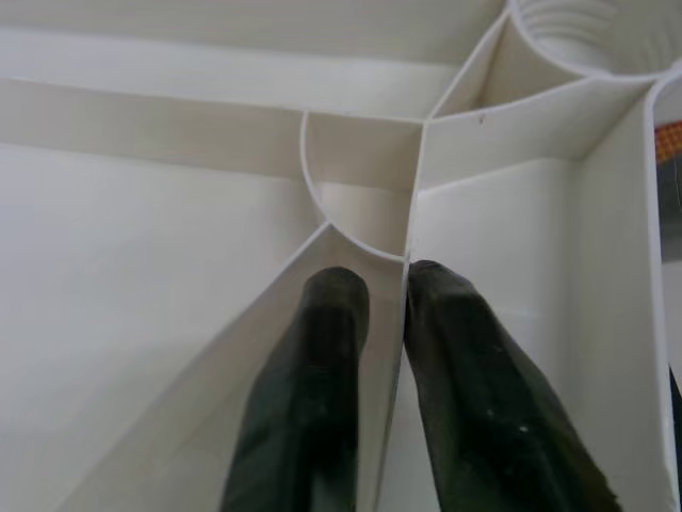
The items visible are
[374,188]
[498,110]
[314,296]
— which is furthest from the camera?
[374,188]

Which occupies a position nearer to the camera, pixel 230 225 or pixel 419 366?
pixel 419 366

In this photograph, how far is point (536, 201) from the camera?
4.81 inches

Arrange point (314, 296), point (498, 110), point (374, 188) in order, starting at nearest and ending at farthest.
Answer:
point (314, 296) < point (498, 110) < point (374, 188)

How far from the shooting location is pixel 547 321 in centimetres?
11.2

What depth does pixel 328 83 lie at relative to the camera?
157 mm

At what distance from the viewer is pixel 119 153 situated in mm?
160

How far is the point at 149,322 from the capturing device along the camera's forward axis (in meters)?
0.137

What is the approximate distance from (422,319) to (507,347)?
0.056ft

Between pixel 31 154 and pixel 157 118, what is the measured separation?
7.0 cm

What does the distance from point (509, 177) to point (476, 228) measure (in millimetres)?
19

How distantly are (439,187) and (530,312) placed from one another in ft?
0.142

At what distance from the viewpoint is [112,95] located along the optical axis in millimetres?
140

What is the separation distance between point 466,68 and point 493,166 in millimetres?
29

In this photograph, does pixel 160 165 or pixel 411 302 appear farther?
pixel 160 165

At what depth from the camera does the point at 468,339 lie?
6.6cm

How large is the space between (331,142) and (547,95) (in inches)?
2.19

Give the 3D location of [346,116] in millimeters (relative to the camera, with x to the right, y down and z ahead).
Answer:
(2, -36, 111)

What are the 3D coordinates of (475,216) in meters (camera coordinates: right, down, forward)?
(0.039, -0.012, 0.124)

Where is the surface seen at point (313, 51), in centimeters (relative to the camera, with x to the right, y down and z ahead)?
(-0.9, -7.7, 16.2)

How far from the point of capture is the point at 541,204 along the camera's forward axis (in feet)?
0.399

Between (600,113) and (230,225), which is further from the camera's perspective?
(230,225)

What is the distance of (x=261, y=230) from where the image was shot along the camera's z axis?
0.465 ft
